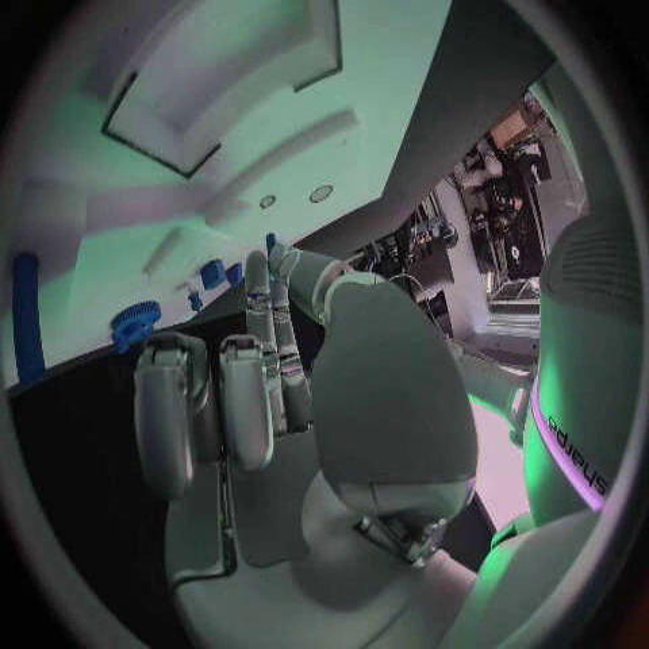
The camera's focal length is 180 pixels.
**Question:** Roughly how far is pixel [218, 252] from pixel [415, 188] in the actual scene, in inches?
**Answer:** Best guess: 12.2 inches.

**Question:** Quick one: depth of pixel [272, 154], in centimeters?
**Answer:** That's 8.5 centimeters.

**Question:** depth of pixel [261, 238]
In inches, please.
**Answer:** It's about 6.9 inches away.

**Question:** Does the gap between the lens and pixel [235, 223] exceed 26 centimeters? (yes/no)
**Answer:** no

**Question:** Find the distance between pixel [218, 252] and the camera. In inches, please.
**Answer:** About 5.9 inches from the camera.

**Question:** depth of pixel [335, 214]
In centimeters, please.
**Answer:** Pixel [335, 214] sits about 21.9 centimeters away.

